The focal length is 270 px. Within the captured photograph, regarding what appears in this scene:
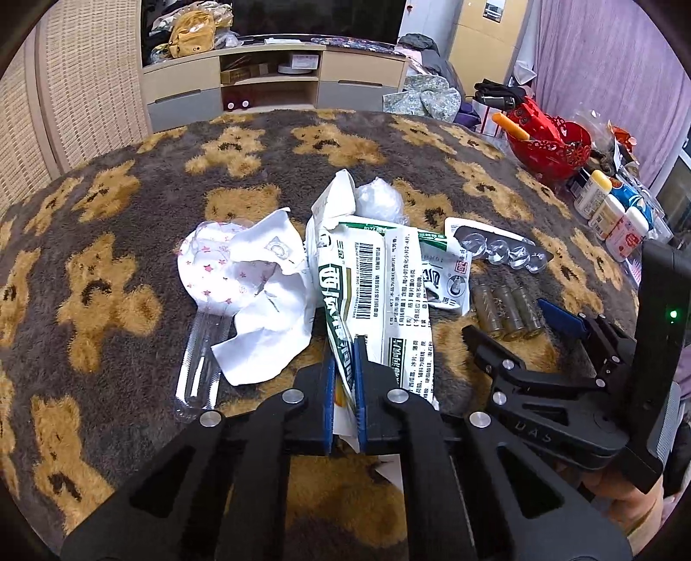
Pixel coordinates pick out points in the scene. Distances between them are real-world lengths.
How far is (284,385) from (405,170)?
0.255 m

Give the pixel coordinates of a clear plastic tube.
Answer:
(201,362)

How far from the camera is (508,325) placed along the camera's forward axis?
6.46 inches

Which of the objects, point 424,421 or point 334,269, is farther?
point 334,269

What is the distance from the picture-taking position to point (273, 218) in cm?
16.1

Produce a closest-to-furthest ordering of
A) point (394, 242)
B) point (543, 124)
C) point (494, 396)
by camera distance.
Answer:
point (494, 396)
point (394, 242)
point (543, 124)

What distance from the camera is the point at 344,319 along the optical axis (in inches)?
4.58

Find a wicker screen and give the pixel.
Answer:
[86,86]

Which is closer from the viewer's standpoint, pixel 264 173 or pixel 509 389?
pixel 509 389

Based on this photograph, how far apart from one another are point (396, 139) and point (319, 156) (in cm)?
13.4

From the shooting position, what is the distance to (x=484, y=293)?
0.597ft

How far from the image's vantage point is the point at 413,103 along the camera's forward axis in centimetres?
124.0

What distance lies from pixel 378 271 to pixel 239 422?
9.0 centimetres

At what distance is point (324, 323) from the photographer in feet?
0.508

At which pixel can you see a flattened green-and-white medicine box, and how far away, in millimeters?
(367,285), 124 millimeters

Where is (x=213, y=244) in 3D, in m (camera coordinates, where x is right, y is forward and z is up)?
(-0.080, 0.146, 0.020)

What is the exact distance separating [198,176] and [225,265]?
0.503 feet

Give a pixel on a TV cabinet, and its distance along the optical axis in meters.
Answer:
[267, 82], 1.057 meters

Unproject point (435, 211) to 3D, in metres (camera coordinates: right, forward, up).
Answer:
(0.086, 0.240, 0.063)

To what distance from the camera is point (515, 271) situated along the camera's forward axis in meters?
0.208

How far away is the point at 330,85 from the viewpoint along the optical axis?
1.119m
